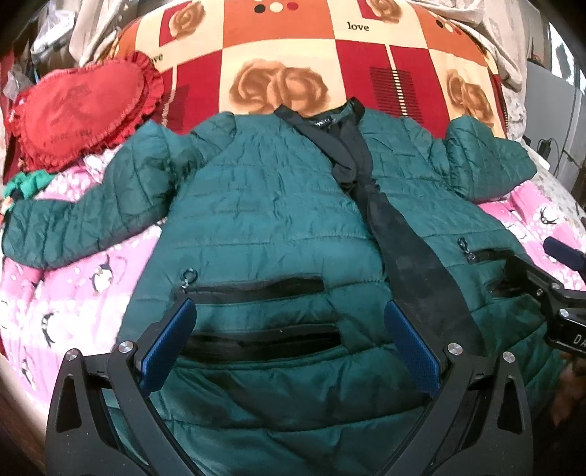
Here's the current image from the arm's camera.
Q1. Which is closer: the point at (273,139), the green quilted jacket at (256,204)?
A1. The green quilted jacket at (256,204)

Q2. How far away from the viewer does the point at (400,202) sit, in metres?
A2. 0.246 m

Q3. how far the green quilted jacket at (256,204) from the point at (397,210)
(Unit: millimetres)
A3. 153 mm

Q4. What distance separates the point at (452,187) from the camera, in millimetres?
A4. 310 mm

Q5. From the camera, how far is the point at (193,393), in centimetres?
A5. 10.1 cm

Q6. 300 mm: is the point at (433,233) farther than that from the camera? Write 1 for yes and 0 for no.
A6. 0

